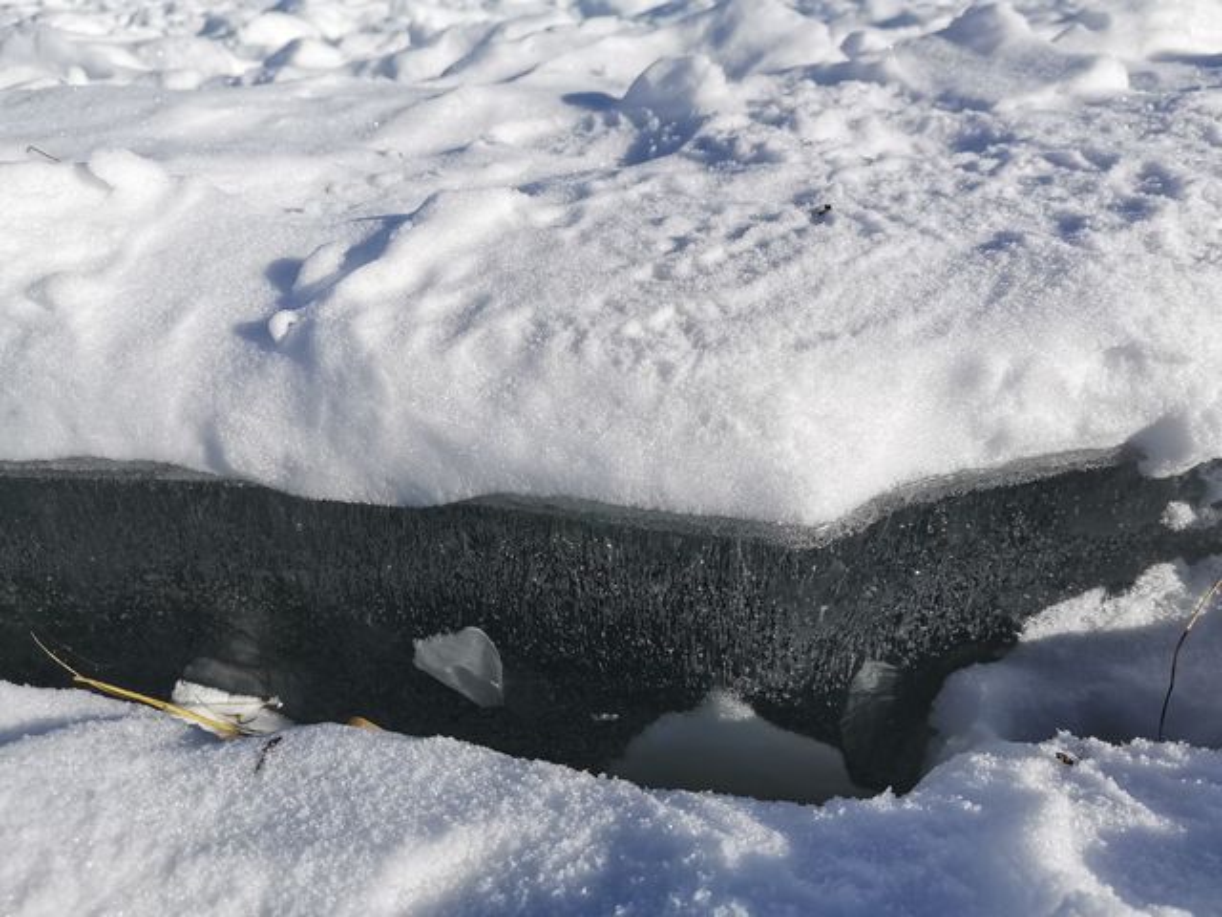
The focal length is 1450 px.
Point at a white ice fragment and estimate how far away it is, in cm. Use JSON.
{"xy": [230, 709], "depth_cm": 72.9}
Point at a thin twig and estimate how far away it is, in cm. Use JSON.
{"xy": [146, 698], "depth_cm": 72.3}
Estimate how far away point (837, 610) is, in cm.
66.4
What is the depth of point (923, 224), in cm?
73.1
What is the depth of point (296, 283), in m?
0.735
